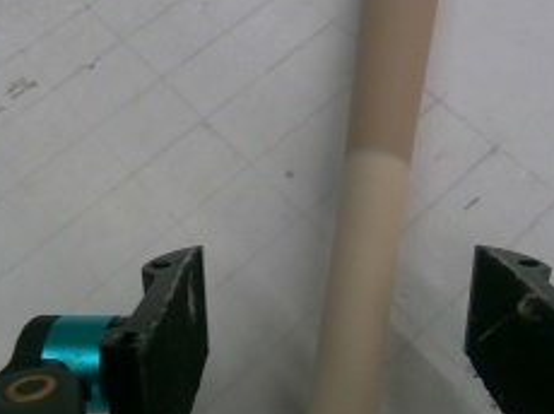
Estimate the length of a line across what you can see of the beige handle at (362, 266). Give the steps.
Physical span ≈ 1.4 cm
Endpoints: (330, 262), (395, 271)
Span in the image = √((395 - 330)² + (271 - 262)²) = 66 px
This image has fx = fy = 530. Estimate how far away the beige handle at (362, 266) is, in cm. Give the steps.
Distance from the camera = focal length × physical span / span in the image = 530 × 1.4 / 66 = 11.2 cm
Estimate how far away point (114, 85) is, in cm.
14.6
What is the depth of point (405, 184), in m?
0.12
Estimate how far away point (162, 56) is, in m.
0.15
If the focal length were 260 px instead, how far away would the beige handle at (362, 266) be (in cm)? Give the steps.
Distance from the camera = focal length × physical span / span in the image = 260 × 1.4 / 66 = 5.5 cm
